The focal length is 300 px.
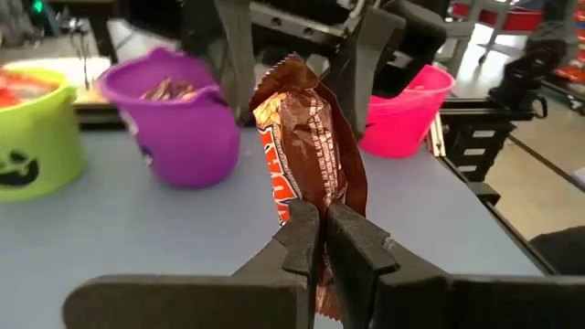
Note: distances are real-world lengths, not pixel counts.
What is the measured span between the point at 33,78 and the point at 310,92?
392mm

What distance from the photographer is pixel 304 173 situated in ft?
0.31

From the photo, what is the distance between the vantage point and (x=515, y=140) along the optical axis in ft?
7.23

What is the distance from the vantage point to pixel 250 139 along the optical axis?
48.0 cm

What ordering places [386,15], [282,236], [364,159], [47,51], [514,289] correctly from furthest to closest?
[47,51]
[364,159]
[386,15]
[282,236]
[514,289]

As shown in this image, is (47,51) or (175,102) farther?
(47,51)

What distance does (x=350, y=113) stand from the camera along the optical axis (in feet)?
0.46

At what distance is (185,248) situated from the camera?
11.85 inches

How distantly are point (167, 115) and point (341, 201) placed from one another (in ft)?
0.79

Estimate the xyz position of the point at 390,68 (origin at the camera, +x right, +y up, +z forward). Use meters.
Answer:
(0.069, 0.070, 0.211)

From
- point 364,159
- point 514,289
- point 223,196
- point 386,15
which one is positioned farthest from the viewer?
point 364,159

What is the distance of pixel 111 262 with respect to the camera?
0.28m

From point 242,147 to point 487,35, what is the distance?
322.7 centimetres

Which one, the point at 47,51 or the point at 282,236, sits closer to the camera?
the point at 282,236

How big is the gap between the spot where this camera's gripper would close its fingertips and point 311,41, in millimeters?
121

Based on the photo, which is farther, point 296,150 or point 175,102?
point 175,102

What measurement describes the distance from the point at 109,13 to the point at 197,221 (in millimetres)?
713

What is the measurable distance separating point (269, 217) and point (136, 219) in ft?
0.48

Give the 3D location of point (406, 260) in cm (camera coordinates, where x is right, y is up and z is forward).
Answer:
(2.4, -2.0, 6.3)

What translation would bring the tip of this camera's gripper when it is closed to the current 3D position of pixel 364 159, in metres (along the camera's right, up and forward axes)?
(0.095, 0.031, 0.341)

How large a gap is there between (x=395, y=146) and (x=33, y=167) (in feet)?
1.51

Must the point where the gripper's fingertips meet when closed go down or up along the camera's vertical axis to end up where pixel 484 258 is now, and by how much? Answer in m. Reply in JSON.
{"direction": "down", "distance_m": 0.077}

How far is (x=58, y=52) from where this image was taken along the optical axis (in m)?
3.28

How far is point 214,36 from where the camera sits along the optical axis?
0.15 meters

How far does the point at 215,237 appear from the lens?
0.32m

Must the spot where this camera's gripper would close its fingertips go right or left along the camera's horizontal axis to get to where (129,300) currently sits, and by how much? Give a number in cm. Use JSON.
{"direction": "left", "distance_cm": 3.0}

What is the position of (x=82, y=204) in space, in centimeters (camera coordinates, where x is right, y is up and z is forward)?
(-24.8, -4.3, 34.4)
